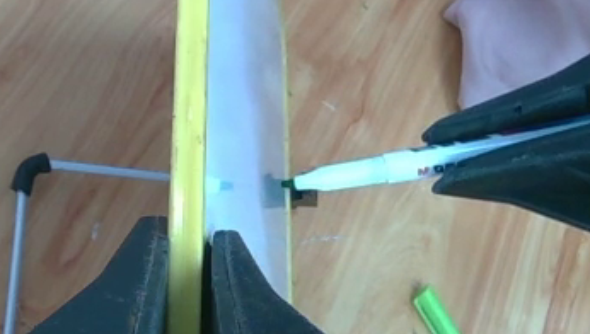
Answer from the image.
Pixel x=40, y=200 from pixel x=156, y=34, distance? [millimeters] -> ~129 mm
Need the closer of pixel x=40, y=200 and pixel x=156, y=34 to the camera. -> pixel x=40, y=200
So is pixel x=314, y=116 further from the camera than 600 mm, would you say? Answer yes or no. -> no
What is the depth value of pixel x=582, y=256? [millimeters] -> ~554 mm
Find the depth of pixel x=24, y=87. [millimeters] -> ~387 mm
